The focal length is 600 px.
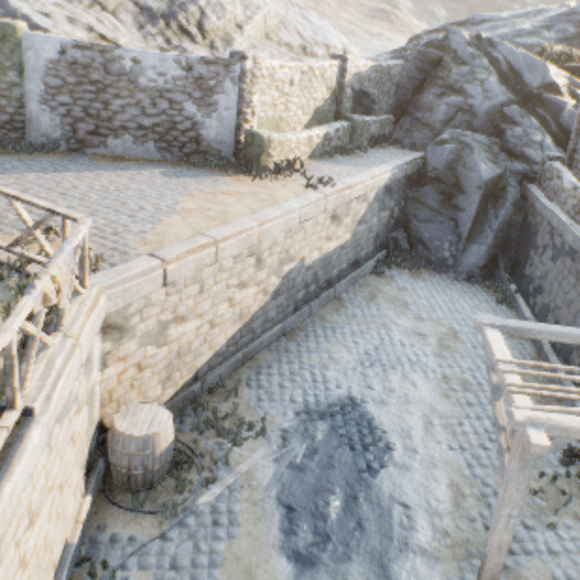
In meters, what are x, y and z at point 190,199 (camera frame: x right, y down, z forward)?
(-2.27, -2.17, 14.29)

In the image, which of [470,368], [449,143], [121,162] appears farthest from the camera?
[449,143]

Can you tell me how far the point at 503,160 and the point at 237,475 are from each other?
14657mm

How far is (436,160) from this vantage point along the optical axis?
67.4ft

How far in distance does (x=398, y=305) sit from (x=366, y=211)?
3.07 meters

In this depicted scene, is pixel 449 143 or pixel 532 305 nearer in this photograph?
pixel 532 305

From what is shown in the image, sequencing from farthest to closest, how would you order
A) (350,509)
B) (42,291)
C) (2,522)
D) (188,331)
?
1. (188,331)
2. (350,509)
3. (42,291)
4. (2,522)

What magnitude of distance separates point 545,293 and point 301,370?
7596 millimetres

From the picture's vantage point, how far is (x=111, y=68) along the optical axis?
16.2m

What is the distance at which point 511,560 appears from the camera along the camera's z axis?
32.1 feet

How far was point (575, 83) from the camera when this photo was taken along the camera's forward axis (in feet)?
71.4

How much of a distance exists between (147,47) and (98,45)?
561 centimetres

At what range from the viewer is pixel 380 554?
9.75 m

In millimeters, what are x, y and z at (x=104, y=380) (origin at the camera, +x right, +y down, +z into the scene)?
(-2979, 1412, 10458)

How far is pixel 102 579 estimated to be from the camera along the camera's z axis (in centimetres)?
916

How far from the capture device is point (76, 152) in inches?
669

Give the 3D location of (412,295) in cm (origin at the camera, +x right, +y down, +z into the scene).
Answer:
(385, 12, 1847)

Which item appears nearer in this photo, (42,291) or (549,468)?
(42,291)

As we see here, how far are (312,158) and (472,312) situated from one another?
281 inches

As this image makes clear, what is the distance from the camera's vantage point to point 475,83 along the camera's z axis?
69.6ft

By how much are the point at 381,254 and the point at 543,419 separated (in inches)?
508

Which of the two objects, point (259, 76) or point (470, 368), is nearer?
point (470, 368)

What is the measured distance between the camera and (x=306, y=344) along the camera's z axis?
15317 mm
